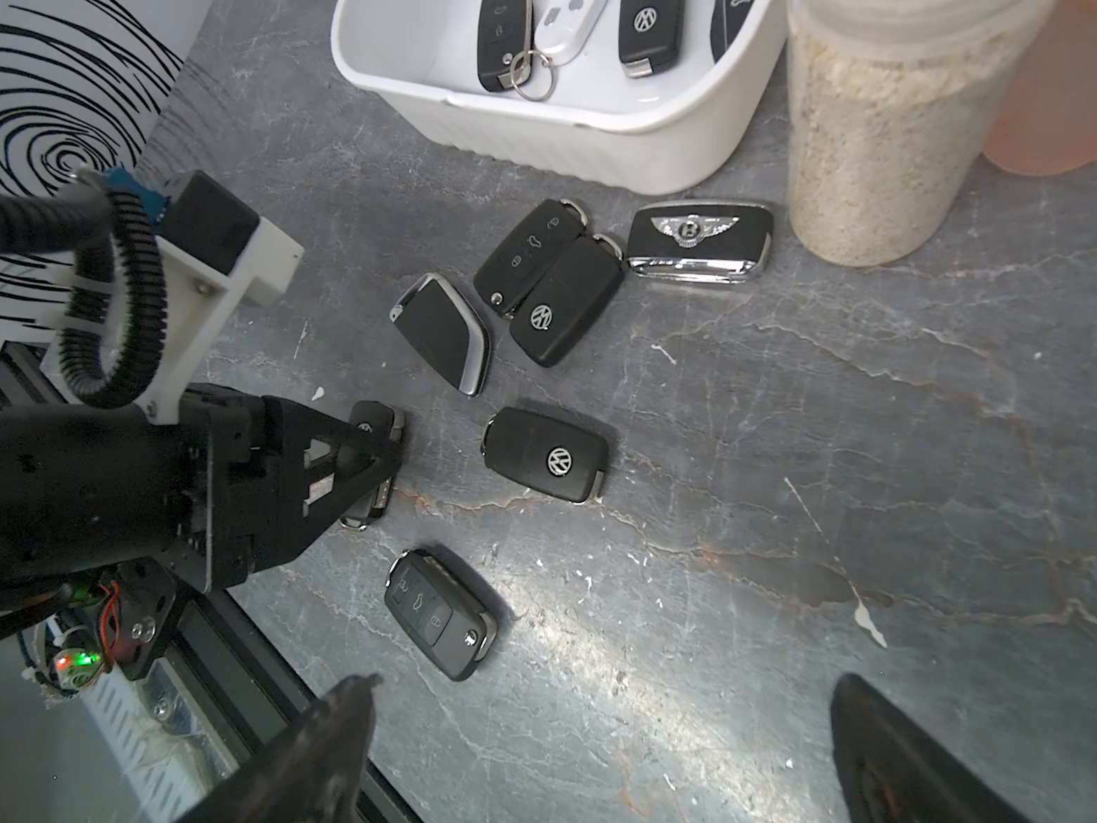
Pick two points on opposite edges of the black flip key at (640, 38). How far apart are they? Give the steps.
True span ~ 3.3 cm
Edge pixels: (618, 38), (681, 38)
Apparent span = 681 - 618 = 63 px
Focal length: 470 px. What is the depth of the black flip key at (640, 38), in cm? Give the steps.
Depth = focal length * true span / apparent span = 470 * 3.3 / 63 = 24.6 cm
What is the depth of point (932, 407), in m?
0.186
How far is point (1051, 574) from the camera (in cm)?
16.4
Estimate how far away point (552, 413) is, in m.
0.247
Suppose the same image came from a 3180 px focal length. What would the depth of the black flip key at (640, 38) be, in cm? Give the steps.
Depth = focal length * true span / apparent span = 3180 * 3.3 / 63 = 166.6 cm
